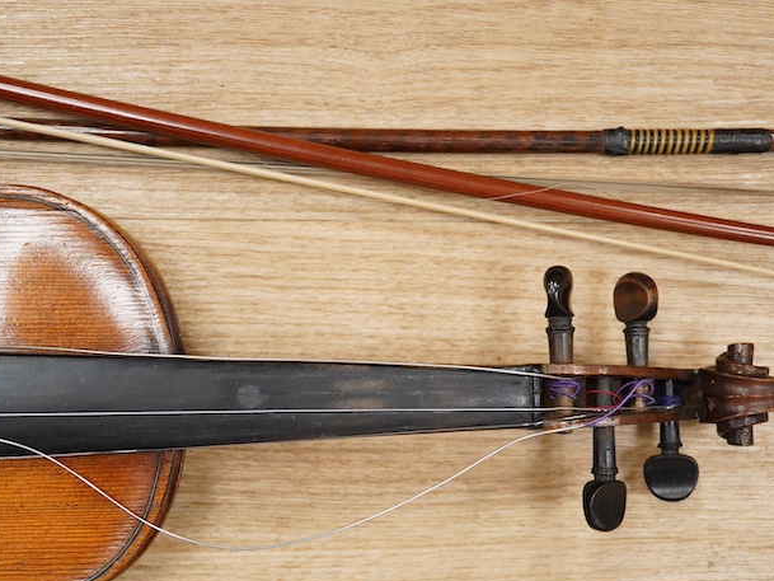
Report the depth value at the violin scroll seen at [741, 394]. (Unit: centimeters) 39.5
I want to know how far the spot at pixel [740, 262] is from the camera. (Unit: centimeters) 46.1
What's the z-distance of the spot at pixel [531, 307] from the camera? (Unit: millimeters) 455
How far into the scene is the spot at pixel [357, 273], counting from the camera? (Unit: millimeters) 454
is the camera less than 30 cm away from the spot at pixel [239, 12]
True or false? false
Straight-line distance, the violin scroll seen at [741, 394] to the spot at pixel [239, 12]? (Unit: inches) 10.5
